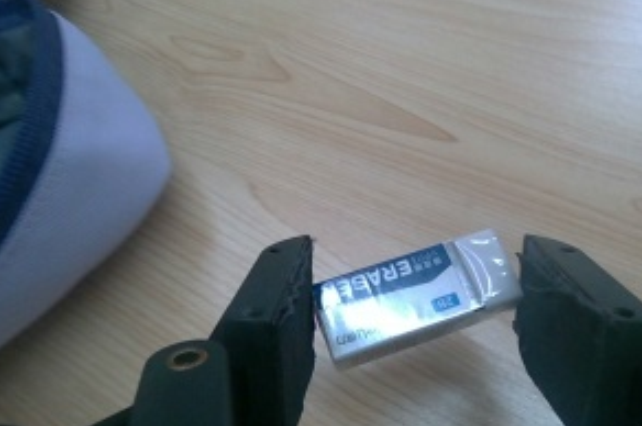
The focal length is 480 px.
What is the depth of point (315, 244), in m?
0.156
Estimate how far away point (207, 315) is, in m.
0.146
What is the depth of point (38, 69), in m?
0.128
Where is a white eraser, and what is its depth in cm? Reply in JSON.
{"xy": [423, 295], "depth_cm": 9.4}
